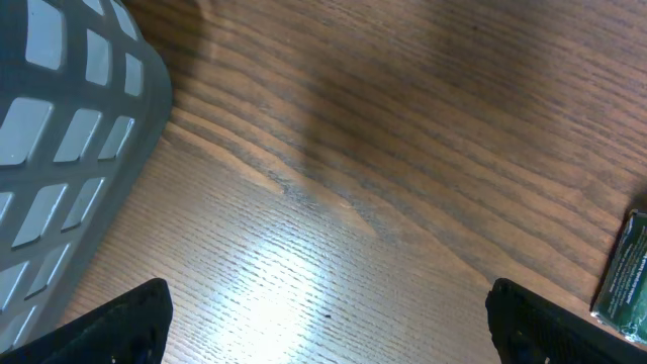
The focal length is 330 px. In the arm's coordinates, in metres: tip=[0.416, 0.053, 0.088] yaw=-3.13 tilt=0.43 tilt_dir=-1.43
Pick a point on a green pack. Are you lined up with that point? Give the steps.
Green pack: pixel (619, 311)
Where the gripper would land: (335, 235)
Error right in the picture ≈ 0.150 m
Error up in the picture ≈ -0.035 m
Picture right, in the arm's axes = (cos(yaw), sin(yaw)) = (cos(-3.13), sin(-3.13)) = (-1.000, -0.012)
Picture up, in the arm's axes = (-sin(yaw), cos(yaw)) = (0.012, -1.000)
Move = error right × picture right + error up × picture up = 0.150 × (-1.000, -0.012) + (-0.035) × (0.012, -1.000) = (-0.150, 0.033) m
New position = tip + move = (0.416, 0.053) + (-0.150, 0.033) = (0.266, 0.086) m
Distance to move = √((-0.150)² + 0.033²) = 0.154 m
Lined up (within 0.02 m)? 0.154 ≥ 0.02, so no
